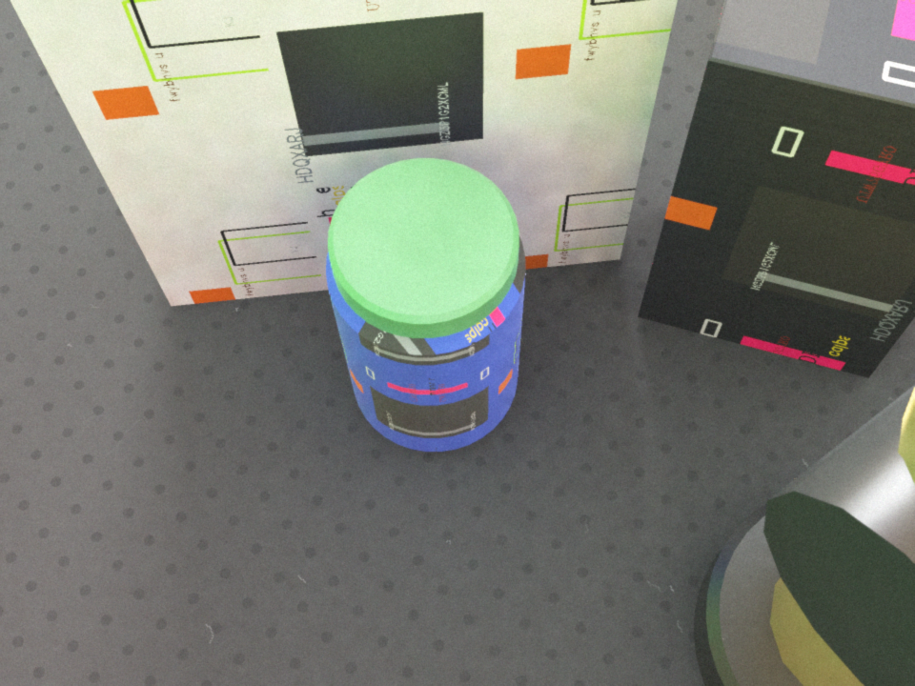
Would you mind estimating how wide the jar is? I need it in inches. Number only.
Answer:
2.6
